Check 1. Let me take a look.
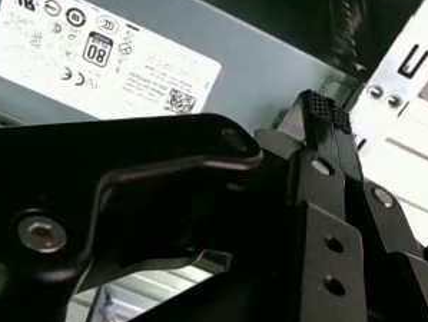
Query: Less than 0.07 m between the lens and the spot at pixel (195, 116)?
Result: nope
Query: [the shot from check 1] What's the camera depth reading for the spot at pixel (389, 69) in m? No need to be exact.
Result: about 0.18 m
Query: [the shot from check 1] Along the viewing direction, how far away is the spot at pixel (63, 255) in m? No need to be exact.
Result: about 0.07 m
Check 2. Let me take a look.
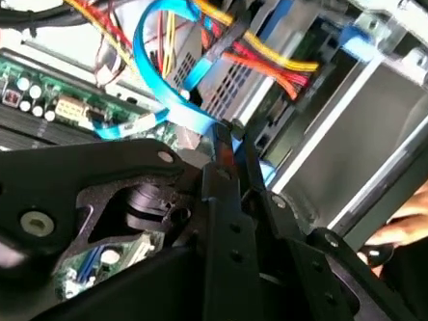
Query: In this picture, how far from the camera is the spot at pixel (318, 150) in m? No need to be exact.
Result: about 0.29 m
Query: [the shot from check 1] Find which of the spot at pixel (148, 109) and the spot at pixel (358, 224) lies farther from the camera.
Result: the spot at pixel (148, 109)
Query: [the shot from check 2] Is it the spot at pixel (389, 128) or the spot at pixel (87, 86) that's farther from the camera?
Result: the spot at pixel (87, 86)
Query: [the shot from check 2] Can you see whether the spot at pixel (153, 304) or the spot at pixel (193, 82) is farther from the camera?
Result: the spot at pixel (193, 82)
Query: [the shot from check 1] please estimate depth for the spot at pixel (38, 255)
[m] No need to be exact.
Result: about 0.07 m
